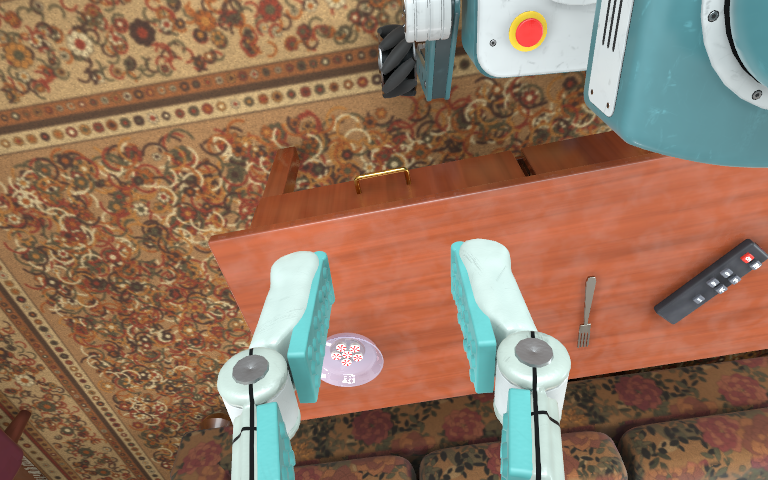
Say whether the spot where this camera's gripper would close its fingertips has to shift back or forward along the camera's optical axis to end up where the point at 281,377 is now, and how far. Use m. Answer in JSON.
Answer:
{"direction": "back", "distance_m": 0.027}

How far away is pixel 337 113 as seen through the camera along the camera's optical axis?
3.803 feet

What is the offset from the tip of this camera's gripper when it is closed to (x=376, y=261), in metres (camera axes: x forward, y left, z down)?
(0.764, 0.015, 0.024)

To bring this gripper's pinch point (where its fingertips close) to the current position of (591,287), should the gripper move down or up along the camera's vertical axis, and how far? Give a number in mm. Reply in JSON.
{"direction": "down", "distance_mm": 73}

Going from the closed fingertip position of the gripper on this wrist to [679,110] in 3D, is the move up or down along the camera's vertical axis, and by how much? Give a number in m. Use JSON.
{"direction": "up", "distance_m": 0.090}

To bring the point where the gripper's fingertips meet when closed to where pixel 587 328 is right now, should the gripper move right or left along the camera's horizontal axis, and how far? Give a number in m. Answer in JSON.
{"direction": "right", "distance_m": 0.393}

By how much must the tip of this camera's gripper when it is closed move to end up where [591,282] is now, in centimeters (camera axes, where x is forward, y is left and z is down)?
(80.2, -37.3, 6.3)

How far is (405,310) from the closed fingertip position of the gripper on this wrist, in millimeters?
841

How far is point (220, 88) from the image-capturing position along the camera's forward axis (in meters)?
1.118

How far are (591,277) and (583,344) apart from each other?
176 mm

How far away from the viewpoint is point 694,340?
1.025 m

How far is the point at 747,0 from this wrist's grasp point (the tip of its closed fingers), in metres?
0.255

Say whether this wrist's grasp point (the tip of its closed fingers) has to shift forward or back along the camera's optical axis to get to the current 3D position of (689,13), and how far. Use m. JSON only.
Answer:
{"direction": "forward", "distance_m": 0.152}

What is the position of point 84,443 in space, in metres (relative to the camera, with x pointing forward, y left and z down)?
(1.825, 1.073, 0.729)

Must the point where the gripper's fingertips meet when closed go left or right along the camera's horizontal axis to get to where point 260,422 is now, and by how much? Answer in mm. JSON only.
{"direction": "left", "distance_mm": 22}

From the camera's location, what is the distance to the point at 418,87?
3.712 ft

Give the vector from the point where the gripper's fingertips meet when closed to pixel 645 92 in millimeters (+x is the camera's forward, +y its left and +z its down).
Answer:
(176, -150, -99)

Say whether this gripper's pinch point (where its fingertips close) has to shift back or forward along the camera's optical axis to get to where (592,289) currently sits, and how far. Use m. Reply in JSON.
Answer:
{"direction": "forward", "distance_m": 0.811}
